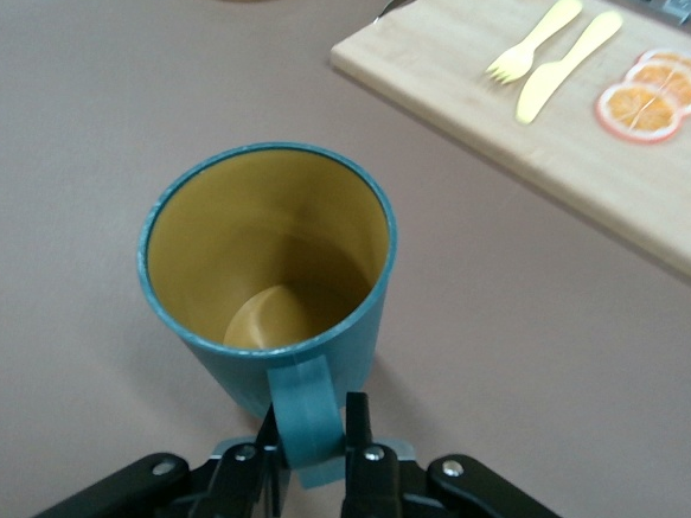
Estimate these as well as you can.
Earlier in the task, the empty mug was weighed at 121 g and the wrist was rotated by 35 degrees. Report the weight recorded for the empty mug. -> 121 g
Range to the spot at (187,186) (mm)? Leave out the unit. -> 154
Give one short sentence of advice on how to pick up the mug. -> Grip it firmly by the handle and lift it straight up without tilting it.
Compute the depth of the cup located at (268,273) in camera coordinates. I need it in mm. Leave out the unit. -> 217
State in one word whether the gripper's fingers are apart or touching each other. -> Apart
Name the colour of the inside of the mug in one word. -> Yellow
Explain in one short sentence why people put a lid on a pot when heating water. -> The lid traps heat and steam, so the water boils sooner.
